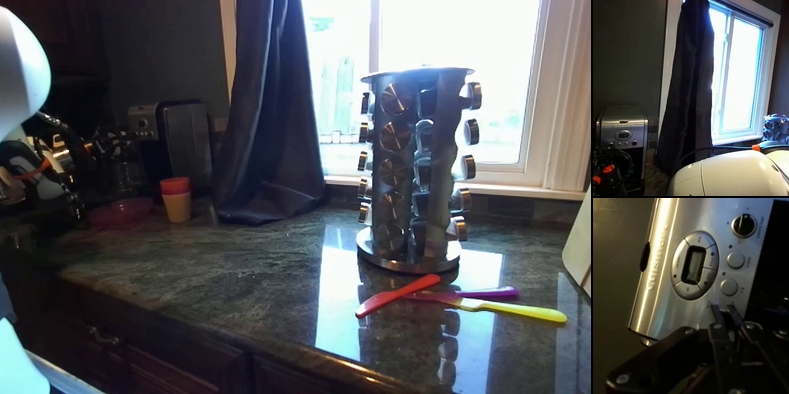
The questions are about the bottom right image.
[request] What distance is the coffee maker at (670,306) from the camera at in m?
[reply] It's 0.184 meters away.
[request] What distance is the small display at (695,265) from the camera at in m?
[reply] It's 0.182 meters away.
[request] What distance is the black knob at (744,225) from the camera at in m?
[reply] It's 0.167 meters away.
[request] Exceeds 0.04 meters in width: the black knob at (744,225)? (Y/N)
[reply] N
